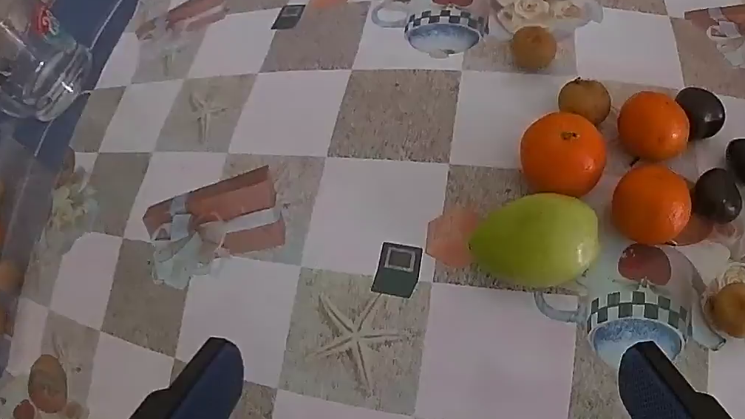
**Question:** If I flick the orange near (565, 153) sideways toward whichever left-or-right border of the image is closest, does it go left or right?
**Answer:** right

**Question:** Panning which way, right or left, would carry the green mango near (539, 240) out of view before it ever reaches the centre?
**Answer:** left

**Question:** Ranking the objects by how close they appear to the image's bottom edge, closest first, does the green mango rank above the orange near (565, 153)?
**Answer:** yes

